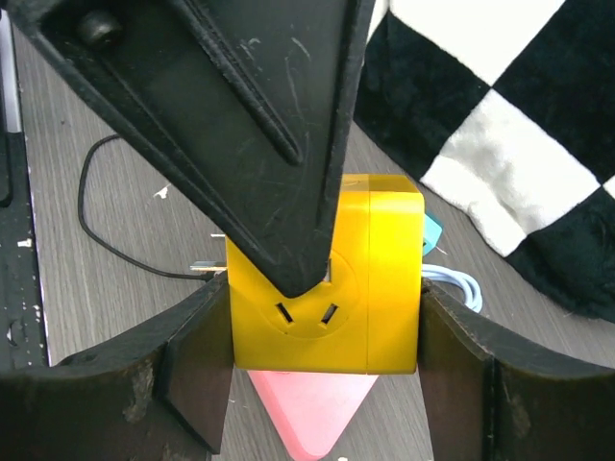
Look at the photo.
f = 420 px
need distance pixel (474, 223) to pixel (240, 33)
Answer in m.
Around 0.46 m.
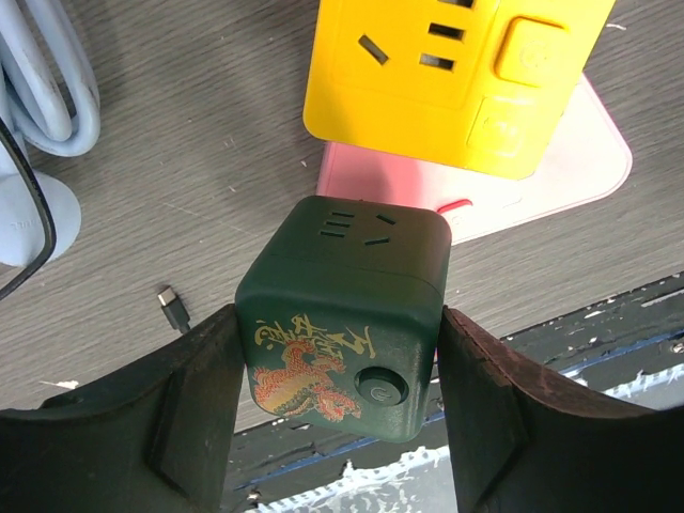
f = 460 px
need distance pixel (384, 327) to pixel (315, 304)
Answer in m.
Around 0.02 m.
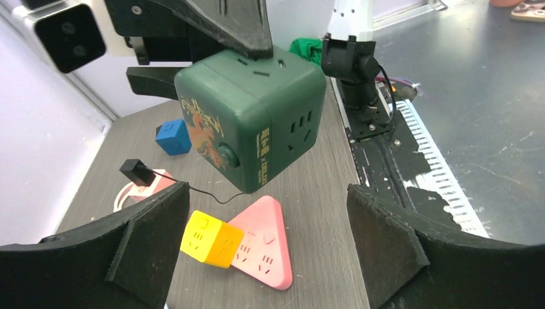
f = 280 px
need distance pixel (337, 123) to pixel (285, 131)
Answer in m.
Around 0.44 m.
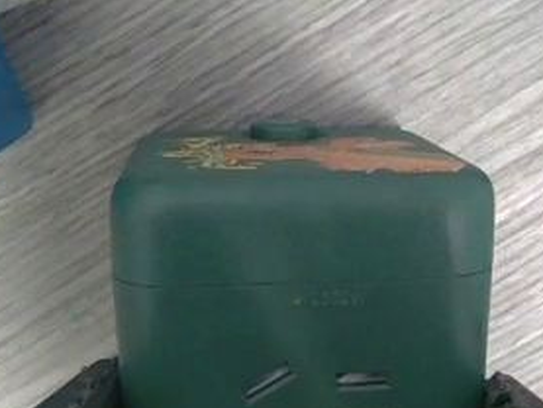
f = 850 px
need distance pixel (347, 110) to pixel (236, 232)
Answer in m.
Around 0.06 m.
